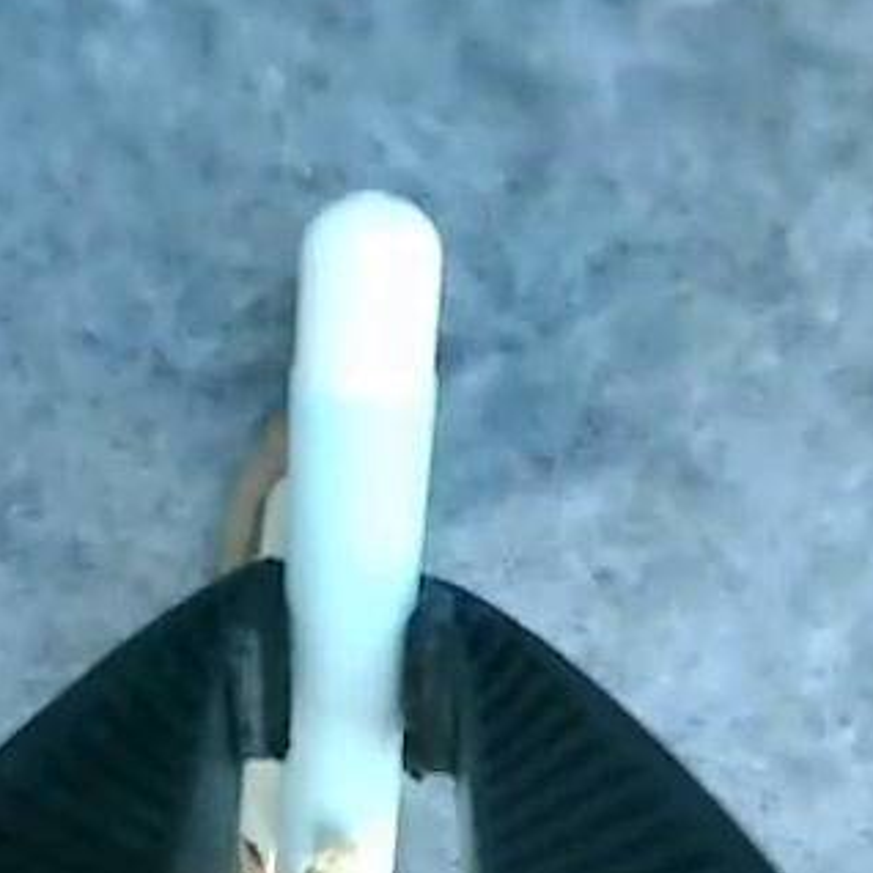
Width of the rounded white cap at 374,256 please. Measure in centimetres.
1.2 centimetres
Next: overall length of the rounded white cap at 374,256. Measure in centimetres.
1.7 centimetres
